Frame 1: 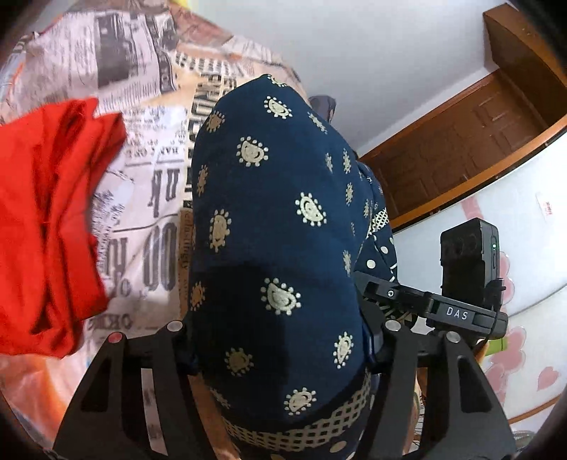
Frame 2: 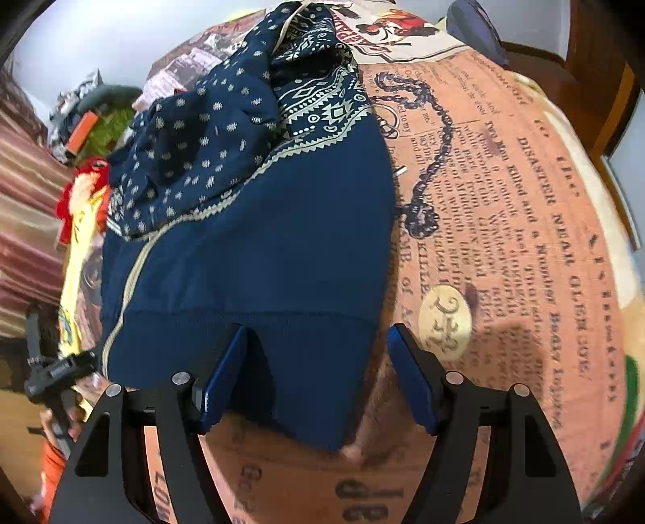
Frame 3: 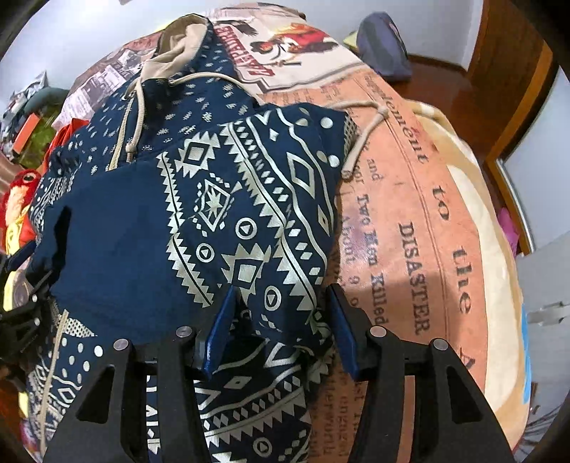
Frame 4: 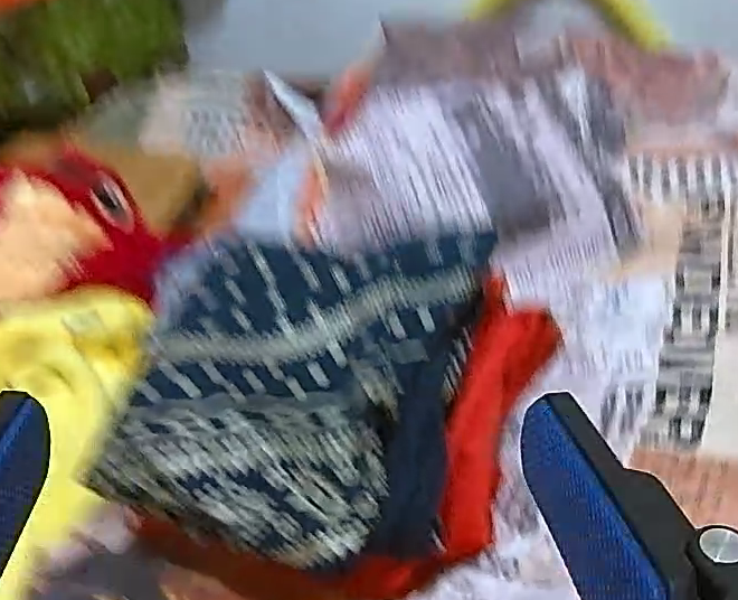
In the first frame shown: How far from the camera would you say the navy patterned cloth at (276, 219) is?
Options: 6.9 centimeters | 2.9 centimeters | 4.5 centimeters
6.9 centimeters
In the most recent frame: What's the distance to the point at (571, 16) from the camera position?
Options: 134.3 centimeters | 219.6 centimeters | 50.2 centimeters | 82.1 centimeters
134.3 centimeters
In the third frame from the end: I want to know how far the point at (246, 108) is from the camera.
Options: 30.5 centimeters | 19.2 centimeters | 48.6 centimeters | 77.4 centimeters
19.2 centimeters
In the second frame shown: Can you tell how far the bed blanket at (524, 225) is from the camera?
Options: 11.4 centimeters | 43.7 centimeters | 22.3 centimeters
11.4 centimeters
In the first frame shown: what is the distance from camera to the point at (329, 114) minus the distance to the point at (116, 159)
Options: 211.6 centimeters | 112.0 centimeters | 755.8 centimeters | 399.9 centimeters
112.0 centimeters
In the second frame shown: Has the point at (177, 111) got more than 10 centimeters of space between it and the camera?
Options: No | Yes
Yes
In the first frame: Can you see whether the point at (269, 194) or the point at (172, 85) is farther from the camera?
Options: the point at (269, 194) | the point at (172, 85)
the point at (172, 85)
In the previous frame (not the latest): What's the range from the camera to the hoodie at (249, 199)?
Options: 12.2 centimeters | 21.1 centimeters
12.2 centimeters
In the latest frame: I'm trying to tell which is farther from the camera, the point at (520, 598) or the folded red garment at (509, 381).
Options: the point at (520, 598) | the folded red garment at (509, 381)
the folded red garment at (509, 381)
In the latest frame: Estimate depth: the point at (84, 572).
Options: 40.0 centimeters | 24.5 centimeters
40.0 centimeters
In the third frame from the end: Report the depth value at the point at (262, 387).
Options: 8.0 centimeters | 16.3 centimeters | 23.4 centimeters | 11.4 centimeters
11.4 centimeters
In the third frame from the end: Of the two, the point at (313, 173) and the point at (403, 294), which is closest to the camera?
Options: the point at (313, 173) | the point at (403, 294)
the point at (403, 294)
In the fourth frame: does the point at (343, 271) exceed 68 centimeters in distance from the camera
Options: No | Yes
No
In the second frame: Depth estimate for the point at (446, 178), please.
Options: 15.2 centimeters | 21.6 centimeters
15.2 centimeters
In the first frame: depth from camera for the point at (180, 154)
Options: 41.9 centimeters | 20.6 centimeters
20.6 centimeters
